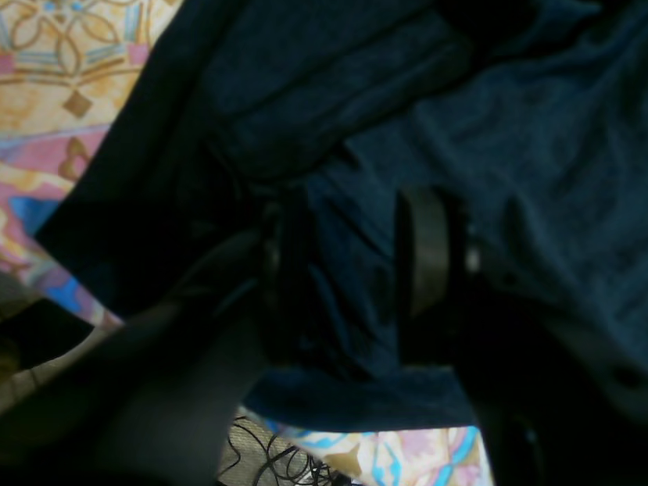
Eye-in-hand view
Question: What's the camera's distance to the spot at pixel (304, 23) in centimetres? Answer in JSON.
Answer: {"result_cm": 16.4}

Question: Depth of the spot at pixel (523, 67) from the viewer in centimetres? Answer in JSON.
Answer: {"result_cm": 16.0}

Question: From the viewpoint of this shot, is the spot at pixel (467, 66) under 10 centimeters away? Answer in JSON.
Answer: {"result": false}

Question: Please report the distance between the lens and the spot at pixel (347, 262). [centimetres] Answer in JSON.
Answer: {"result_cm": 15.4}

